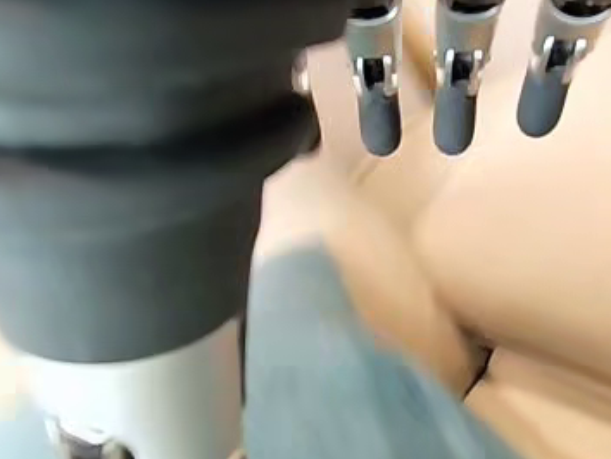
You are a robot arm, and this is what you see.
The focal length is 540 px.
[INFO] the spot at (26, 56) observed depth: 3.9 centimetres
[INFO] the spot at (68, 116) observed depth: 4.4 centimetres
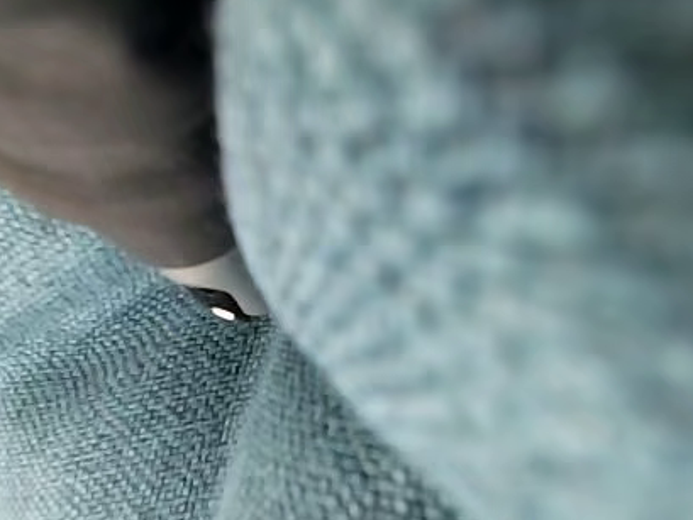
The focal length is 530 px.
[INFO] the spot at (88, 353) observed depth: 9.8 centimetres
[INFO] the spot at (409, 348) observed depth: 5.7 centimetres
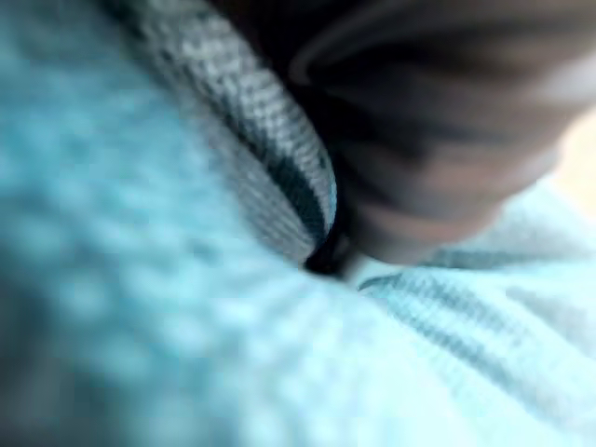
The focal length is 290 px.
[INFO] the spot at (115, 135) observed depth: 3.9 centimetres
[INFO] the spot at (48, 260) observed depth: 3.1 centimetres
